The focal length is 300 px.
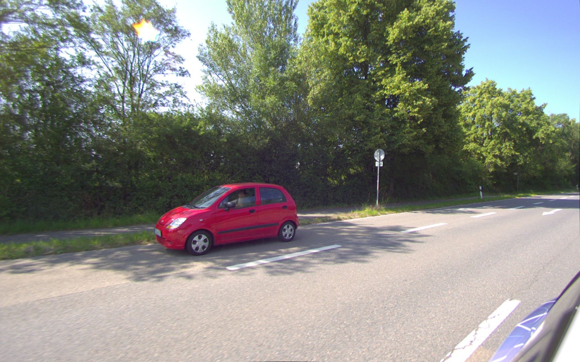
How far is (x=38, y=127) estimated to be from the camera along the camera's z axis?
37.4 ft

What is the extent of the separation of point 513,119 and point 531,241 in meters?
37.4

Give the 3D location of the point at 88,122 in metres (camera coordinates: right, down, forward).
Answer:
(-9.49, -2.53, 14.45)

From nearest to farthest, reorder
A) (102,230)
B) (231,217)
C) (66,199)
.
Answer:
1. (231,217)
2. (102,230)
3. (66,199)

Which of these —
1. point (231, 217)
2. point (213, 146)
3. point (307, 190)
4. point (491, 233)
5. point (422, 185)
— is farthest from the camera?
point (422, 185)

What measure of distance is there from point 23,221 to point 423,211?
1652cm

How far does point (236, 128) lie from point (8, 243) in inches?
379

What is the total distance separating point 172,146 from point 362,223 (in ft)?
29.4

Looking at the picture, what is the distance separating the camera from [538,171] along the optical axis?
50524 mm

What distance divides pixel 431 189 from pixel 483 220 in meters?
17.1

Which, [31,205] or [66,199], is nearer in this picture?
[31,205]

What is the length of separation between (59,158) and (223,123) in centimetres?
713

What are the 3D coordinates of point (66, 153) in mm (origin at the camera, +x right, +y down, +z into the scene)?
(-8940, -958, 12214)

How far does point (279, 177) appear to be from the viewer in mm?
16425

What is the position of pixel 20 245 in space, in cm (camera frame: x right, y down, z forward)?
(-622, 153, 702)

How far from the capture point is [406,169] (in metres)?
26.7

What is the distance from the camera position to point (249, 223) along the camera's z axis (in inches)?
275

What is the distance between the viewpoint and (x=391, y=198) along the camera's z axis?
21940 mm

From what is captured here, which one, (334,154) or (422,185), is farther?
(422,185)

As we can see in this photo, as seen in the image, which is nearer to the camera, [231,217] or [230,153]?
[231,217]

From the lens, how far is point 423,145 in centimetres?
1970

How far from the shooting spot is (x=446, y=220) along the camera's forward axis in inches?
482

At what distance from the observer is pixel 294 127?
18.8 metres
